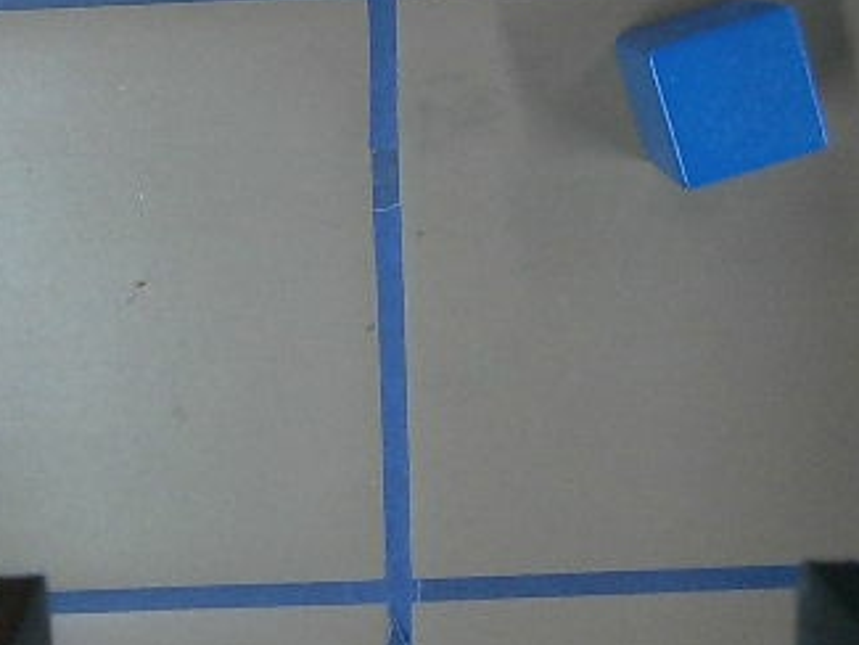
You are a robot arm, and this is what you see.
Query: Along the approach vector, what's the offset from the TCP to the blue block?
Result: ~24.2 cm
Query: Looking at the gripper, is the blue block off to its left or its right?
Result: Right
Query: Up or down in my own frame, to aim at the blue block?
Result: Up
